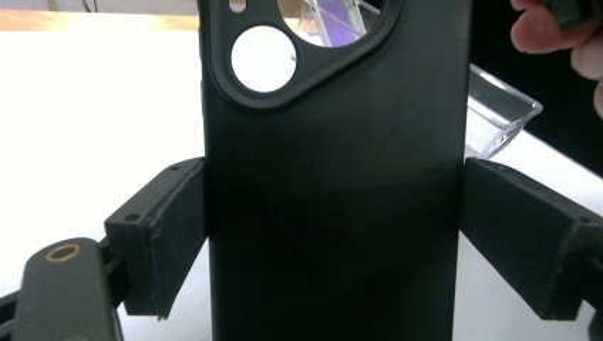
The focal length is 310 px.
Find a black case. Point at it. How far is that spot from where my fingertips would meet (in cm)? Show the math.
Where the fingertips would meet: at (329, 176), depth ≈ 11.2 cm
Black case: at (333, 151), depth ≈ 8.6 cm
Ahead = object depth - fingertip depth = 8.6 - 11.2 = -2.6 cm
Right of the fingertips ≈ -0.1 cm
Down from the fingertips ≈ -0.7 cm
Total distance = √(ahead² + right² + down²) = √((-2.6)² + (-0.1)² + (-0.7)²) = 2.7 cm
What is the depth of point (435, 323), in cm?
8.5
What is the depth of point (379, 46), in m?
0.09
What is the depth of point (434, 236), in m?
0.09
